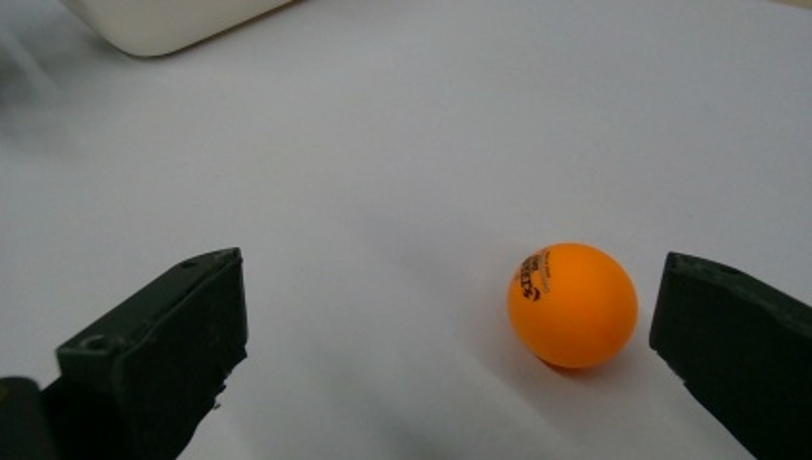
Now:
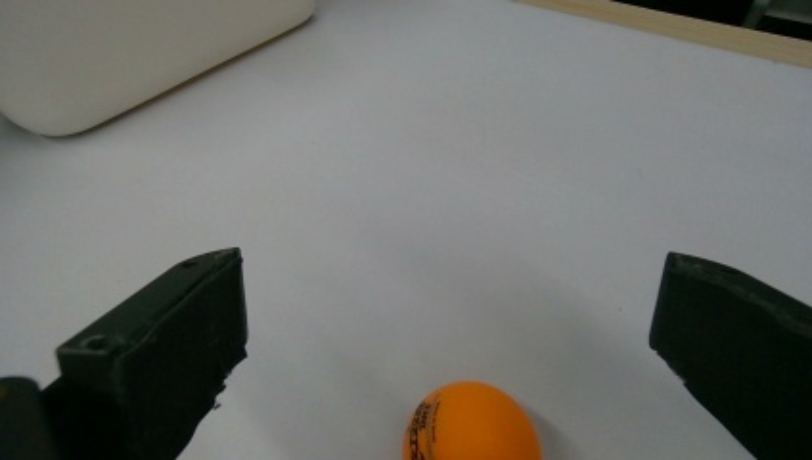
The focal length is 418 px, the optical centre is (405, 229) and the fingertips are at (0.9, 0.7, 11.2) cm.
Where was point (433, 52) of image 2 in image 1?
out of view
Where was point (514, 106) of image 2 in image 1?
[577, 45]
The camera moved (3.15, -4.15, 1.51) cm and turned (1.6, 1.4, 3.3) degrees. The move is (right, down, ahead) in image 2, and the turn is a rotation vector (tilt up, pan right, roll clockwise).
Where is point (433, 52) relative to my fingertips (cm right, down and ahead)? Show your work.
Match in image 1: out of view, so can't triangulate
Estimated depth ~ 31.3 cm
Right of the camera = (x - centre x) * depth / focal length = (433 - 405) * 31.3 / 418 = 2.1 cm
Down from the camera = (y - centre y) * depth / focal length = (52 - 229) * 31.3 / 418 = -13.3 cm
Offset = (right, down, depth) - fingertips = (2.1, -13.3, 31.3) - (0.9, 0.7, 11.2) = (1.2, -14.0, 20.1) cm
If I closed now, would that point be between the fingertips? no
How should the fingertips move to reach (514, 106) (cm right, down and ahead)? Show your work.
Match in image 1: (577, 45)
Lens distortion: small
Corrected for the turn = (577, 45) rotated by (-1.6, -1.4, -3.3) degrees = (553, 51)
Disparity in y = 51 - 106 = -55 px
Pixels from centre = 51 - 229 = -178 px
Depth = (focal length * move down - pixels from centre * move ahead) / disparity = (418 * (-4.15) - (-178) * 1.51) / (-55) = (-1734.7 - (-268.78)) / (-55) = -1465.92 / (-55) = 26.7 cm
Right of the camera = (x - centre x) * depth / focal length = (514 - 405) * 26.7 / 418 = 7.0 cm
Down from the camera = (y - centre y) * depth / focal length = (106 - 229) * 26.7 / 418 = -7.9 cm
Offset = (right, down, depth) - fingertips = (7.0, -7.9, 26.7) - (0.9, 0.7, 11.2) = (6.1, -8.6, 15.5) cm
If I closed now, would that point be between the fingertips? no
